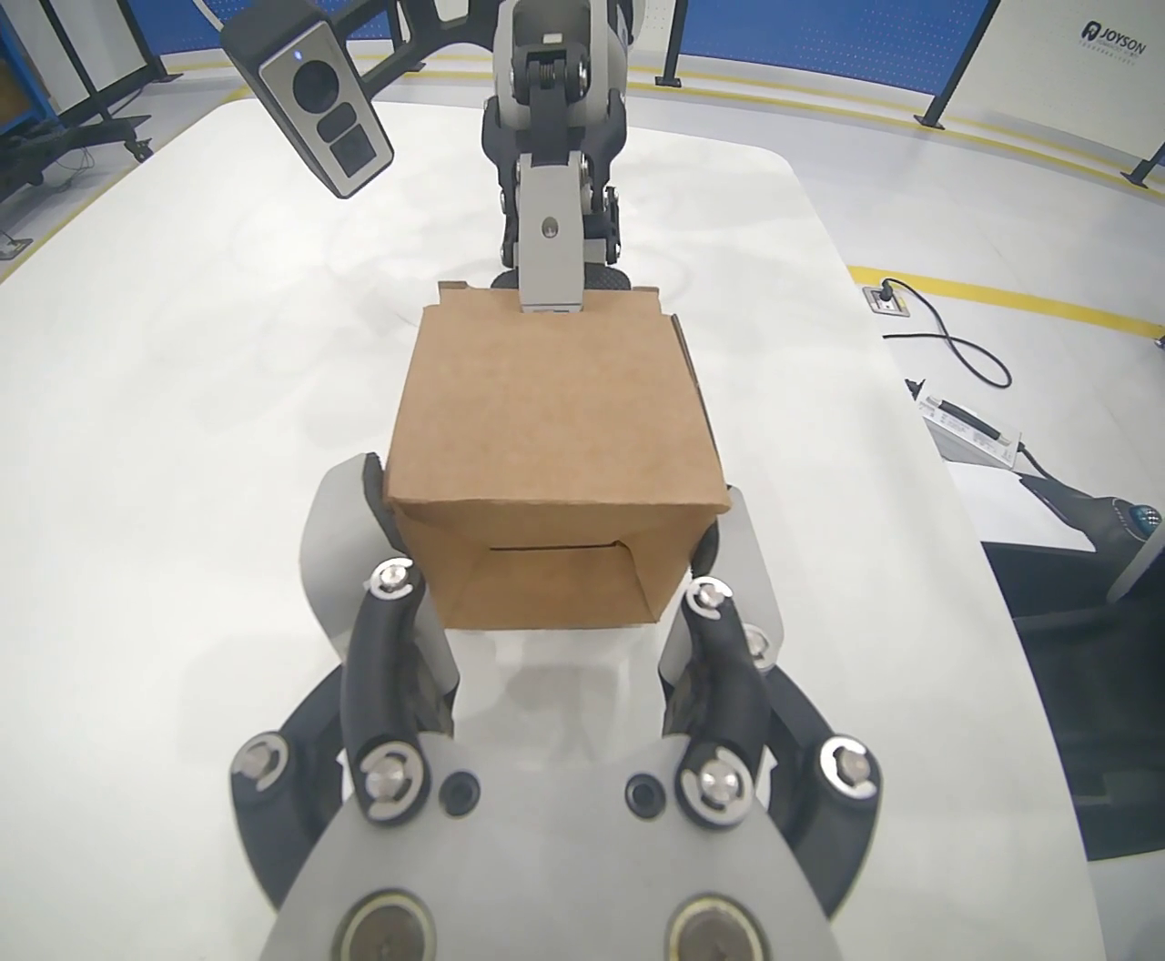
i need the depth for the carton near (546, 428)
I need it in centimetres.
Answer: It's roughly 11.5 cm from the lens.
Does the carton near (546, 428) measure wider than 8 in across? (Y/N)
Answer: N
